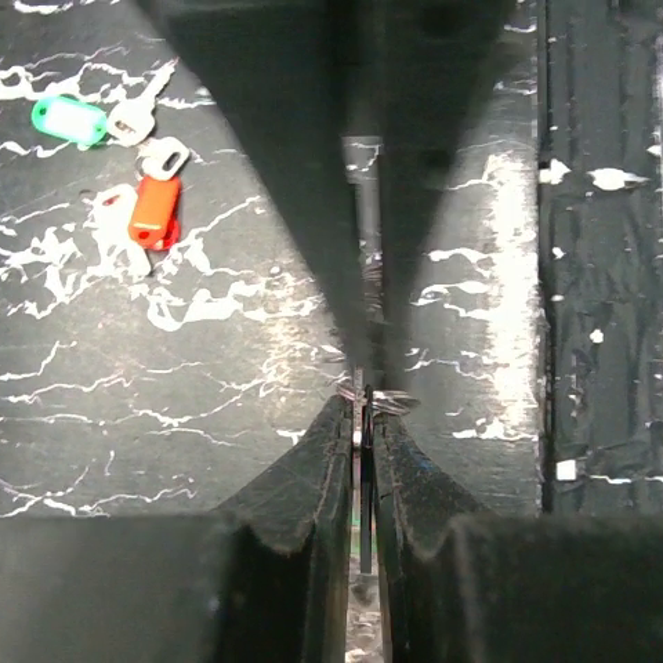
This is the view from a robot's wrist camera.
The real width of the loose green key at pixel (73, 120) is roughly 2.6 centimetres.
Measured from the camera, the loose green key at pixel (73, 120) is 34.1 centimetres away.
In this image, the depth of the table at pixel (6, 359) is roughly 33.2 centimetres.
